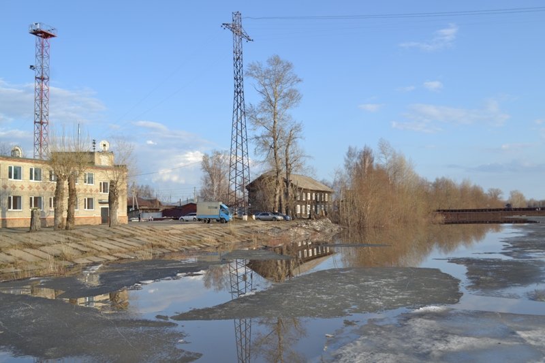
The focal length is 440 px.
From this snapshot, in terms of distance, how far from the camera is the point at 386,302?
1190 cm

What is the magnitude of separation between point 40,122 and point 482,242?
52.0m

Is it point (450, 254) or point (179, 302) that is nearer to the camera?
point (179, 302)

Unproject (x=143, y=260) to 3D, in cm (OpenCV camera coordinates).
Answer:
(-679, 416, 2328)

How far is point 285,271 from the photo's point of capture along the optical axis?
1894 centimetres

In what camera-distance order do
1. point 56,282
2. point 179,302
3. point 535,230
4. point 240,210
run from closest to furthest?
point 179,302 → point 56,282 → point 535,230 → point 240,210

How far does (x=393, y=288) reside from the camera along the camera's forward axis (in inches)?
546

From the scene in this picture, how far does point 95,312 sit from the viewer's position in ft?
35.7

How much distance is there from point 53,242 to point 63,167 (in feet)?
28.2

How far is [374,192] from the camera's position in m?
58.6

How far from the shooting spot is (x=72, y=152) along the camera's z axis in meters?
32.0

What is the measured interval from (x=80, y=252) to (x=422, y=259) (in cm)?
1789

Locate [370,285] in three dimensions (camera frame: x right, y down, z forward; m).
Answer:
(3.22, 3.41, 14.57)

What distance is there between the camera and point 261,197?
2707 inches

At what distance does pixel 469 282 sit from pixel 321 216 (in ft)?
164

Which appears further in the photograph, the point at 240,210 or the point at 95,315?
the point at 240,210

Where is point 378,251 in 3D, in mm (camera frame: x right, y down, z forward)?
(6374, 4222, 26625)

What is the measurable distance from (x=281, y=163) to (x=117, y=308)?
44.7 metres

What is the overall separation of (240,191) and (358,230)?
2264 centimetres

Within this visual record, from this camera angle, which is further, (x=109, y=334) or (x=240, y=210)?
(x=240, y=210)

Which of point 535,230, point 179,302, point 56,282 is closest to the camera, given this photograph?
point 179,302

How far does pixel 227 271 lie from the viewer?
18.9 m

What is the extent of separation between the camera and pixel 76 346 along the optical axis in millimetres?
8109
